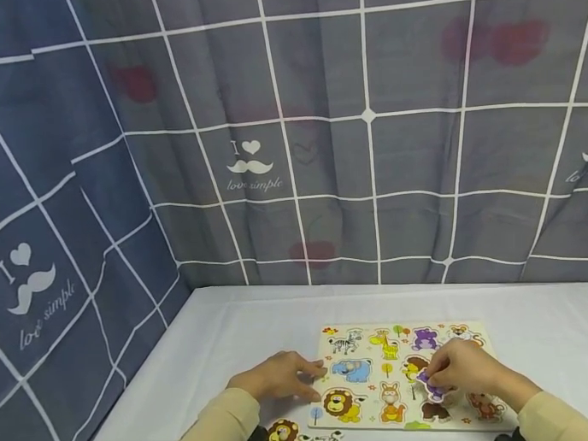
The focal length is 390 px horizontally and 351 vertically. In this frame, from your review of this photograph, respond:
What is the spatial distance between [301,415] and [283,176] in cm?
45.3

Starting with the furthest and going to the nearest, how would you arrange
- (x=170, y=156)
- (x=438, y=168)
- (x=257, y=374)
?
1. (x=170, y=156)
2. (x=438, y=168)
3. (x=257, y=374)

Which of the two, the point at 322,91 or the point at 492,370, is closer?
the point at 492,370

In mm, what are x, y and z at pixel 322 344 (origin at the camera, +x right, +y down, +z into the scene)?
(52, 250, 704)

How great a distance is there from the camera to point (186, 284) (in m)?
0.930

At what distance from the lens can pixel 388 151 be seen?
68.7cm

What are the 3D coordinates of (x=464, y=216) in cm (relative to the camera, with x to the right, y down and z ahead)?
(32.0, -0.9, 71.8)

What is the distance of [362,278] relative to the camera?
85.2 cm

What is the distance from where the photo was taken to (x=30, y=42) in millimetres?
551

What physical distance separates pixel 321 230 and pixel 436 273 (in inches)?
10.43

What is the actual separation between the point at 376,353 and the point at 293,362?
166mm

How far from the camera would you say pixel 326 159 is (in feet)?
2.359

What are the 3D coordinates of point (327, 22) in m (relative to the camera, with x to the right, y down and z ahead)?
(0.050, -0.320, 0.592)

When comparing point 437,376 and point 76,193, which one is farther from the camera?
point 76,193

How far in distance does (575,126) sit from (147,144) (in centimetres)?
73.1

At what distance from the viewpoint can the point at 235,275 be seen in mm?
916

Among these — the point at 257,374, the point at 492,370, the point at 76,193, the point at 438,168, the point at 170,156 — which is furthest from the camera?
the point at 170,156

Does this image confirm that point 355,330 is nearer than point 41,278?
No

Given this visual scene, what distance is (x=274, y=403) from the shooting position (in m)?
0.605

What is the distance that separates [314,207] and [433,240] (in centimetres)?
24.8

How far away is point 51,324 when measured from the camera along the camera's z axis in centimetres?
49.3

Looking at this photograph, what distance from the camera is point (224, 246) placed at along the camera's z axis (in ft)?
2.853

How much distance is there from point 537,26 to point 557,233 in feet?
1.279
